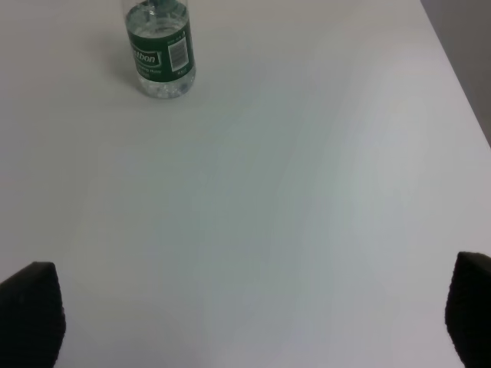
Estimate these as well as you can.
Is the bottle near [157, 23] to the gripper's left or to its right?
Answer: The bottle near [157, 23]? left.
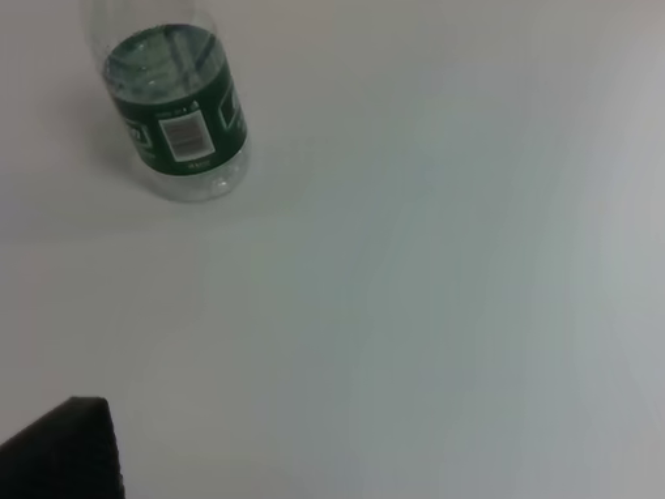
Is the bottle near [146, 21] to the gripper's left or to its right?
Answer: The bottle near [146, 21]? left.
